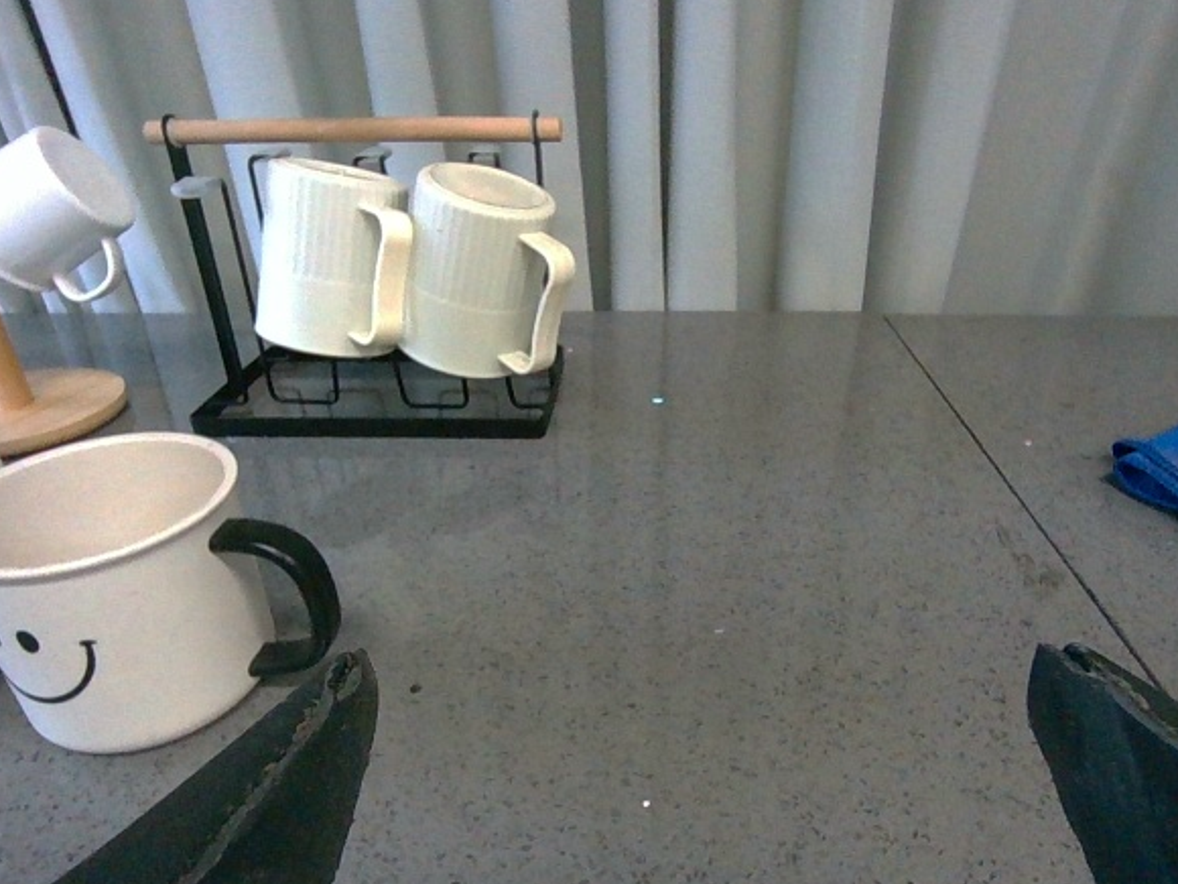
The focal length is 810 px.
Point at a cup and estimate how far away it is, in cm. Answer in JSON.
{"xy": [106, 586], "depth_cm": 24.8}
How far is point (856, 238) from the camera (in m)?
0.697
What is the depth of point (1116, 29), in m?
0.621
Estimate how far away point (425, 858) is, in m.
0.252
